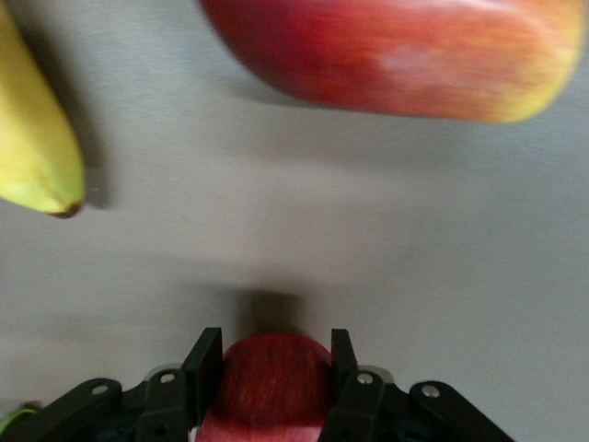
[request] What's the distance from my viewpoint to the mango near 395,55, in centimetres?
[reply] Maybe 9.3 centimetres.
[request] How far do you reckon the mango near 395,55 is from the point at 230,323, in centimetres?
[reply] Close to 14.4 centimetres.
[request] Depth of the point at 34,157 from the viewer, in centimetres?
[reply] About 12.5 centimetres from the camera.
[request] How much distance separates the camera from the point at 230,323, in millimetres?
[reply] The camera is 182 millimetres from the point at 230,323.
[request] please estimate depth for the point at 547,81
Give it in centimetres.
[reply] I'd say 10.4 centimetres.
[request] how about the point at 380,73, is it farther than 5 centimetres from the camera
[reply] yes
